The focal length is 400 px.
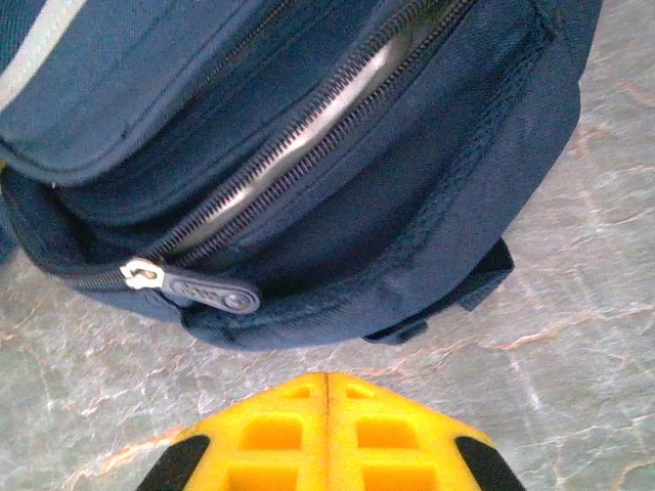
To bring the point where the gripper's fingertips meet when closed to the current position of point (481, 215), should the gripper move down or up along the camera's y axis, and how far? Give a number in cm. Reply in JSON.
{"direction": "up", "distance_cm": 4.4}

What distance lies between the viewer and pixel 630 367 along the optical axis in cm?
14.7

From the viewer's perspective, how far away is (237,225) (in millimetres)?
132

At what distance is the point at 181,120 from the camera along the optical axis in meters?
0.16

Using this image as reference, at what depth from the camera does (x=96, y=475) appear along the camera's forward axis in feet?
0.69

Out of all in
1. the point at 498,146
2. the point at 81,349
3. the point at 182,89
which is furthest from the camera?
the point at 81,349

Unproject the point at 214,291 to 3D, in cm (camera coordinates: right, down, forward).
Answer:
(-3.9, 1.6, 13.1)

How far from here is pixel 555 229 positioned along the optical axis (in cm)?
15.8

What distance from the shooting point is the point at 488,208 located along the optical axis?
12.8 centimetres

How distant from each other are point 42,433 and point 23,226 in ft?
0.43

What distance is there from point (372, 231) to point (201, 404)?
0.416ft

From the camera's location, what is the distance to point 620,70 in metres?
0.16

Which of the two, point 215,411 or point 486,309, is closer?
point 486,309

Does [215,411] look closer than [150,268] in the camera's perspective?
No

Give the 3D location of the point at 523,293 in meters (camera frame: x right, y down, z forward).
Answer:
(0.077, 0.020, 0.159)

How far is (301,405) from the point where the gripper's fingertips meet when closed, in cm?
2.2

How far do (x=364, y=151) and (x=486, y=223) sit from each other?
46 mm

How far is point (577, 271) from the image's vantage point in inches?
6.08

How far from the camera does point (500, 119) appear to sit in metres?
0.12

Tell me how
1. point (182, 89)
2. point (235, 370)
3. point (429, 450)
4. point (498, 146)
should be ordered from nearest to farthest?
point (429, 450) → point (498, 146) → point (182, 89) → point (235, 370)

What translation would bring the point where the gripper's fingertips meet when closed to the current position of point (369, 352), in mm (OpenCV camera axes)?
(16, 13, 81)

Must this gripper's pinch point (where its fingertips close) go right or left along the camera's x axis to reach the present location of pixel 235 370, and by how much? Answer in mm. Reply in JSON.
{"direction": "left", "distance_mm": 46}

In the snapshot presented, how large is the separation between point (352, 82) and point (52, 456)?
0.824 ft

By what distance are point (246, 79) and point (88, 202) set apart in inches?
3.52

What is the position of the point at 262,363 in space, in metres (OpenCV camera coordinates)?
(-0.033, 0.057, 0.188)

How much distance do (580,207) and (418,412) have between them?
126mm

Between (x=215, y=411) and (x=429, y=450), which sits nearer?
(x=429, y=450)
